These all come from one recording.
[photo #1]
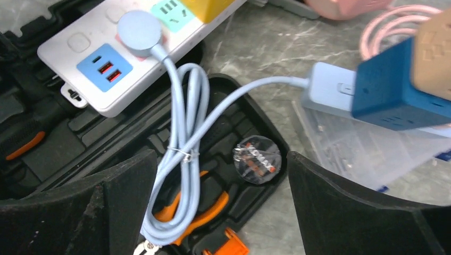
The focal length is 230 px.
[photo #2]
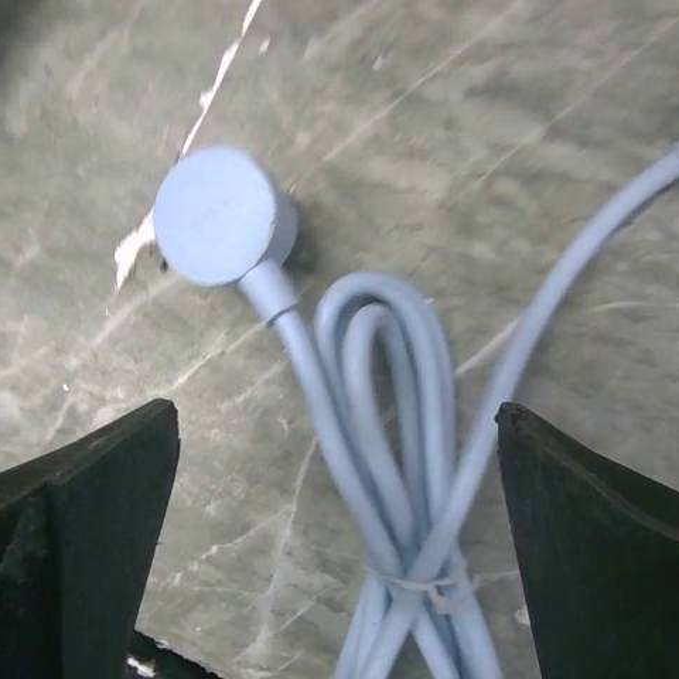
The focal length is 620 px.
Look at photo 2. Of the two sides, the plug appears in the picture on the left.
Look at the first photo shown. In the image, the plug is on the right.
